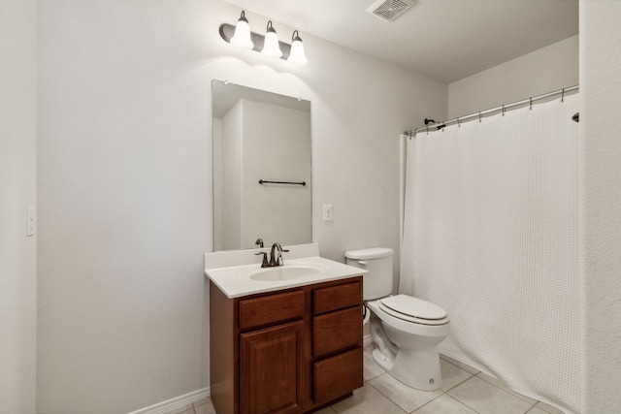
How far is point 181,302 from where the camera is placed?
1601 millimetres

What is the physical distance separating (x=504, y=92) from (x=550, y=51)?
15.3 inches

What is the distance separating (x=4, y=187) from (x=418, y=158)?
99.4 inches

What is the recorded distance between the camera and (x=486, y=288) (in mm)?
1979

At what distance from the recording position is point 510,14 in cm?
184

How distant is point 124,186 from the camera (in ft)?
4.76

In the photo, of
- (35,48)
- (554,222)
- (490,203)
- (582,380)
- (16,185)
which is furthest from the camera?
(490,203)

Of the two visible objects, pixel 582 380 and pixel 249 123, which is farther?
pixel 249 123

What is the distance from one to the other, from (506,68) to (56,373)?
3.74 meters

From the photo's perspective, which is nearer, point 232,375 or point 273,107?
point 232,375

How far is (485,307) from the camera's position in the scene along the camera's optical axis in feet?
6.50

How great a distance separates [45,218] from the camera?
1293 mm

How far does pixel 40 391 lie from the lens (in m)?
1.29

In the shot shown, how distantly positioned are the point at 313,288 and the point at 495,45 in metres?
2.35

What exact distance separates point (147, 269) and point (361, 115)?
1.87 m

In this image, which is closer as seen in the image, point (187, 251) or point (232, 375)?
point (232, 375)

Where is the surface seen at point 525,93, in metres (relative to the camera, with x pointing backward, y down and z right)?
(-2.35, -0.96, 1.81)

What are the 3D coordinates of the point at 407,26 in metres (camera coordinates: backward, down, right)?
(-1.97, -1.28, 0.68)

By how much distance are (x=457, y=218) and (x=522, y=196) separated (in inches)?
18.0

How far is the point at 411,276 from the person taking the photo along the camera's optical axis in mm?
2473

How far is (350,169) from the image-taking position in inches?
88.4

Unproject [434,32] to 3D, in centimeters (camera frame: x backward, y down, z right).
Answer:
(-204, -128, 91)

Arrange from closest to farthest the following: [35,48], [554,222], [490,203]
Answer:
[35,48] → [554,222] → [490,203]
